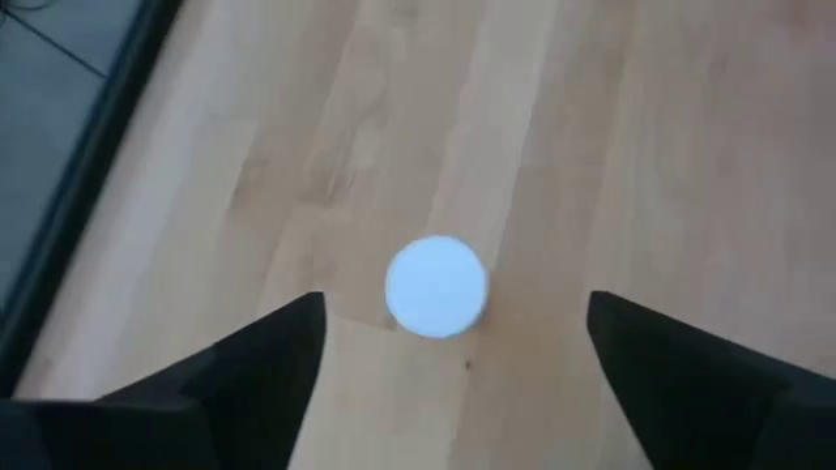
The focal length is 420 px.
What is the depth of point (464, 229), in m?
0.254
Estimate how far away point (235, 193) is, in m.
0.293
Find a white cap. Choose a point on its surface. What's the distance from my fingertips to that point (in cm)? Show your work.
Where the fingertips would meet: at (460, 313), depth ~ 11.0 cm
White cap: at (436, 286), depth ~ 18.2 cm
Forward = object depth - fingertip depth = 18.2 - 11.0 = 7.2 cm
Right of the fingertips ~ -0.3 cm
Down from the fingertips ~ 0.1 cm
Total distance = sqrt(forward**2 + right**2 + down**2) = sqrt(7.2**2 + (-0.3)**2 + 0.1**2) = 7.2 cm
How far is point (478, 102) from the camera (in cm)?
27.2
